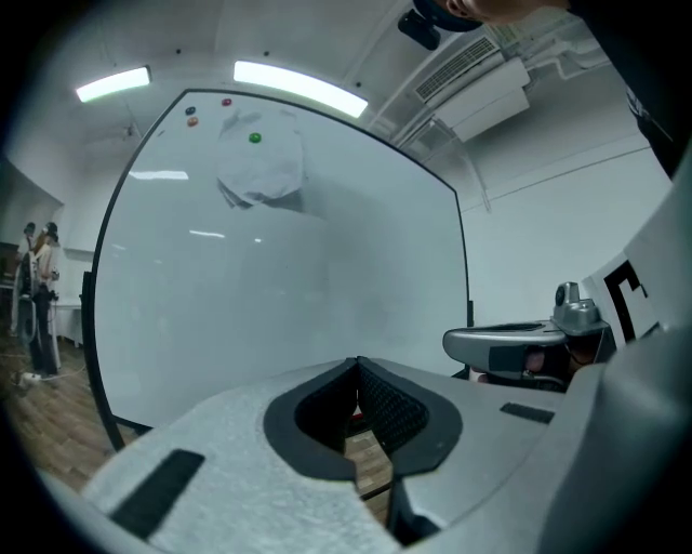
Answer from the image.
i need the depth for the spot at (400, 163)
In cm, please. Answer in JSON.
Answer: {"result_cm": 54}
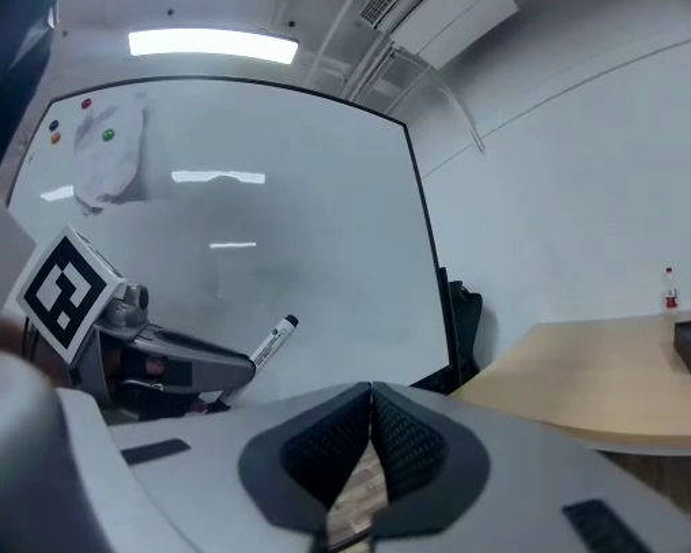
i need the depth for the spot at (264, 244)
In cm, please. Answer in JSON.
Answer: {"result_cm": 41}
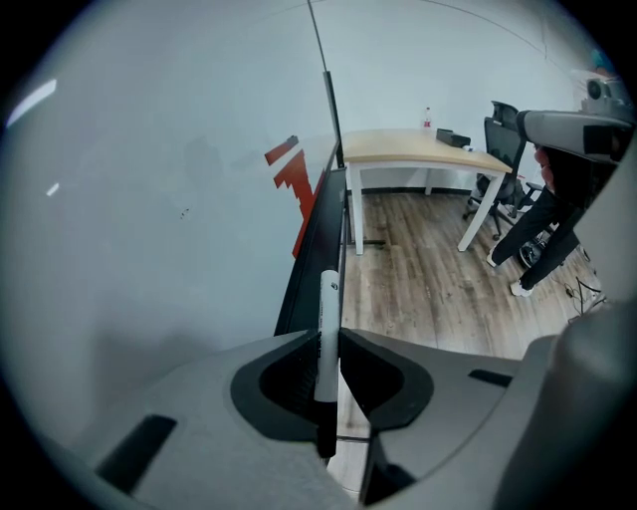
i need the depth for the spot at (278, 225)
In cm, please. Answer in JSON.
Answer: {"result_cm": 13}
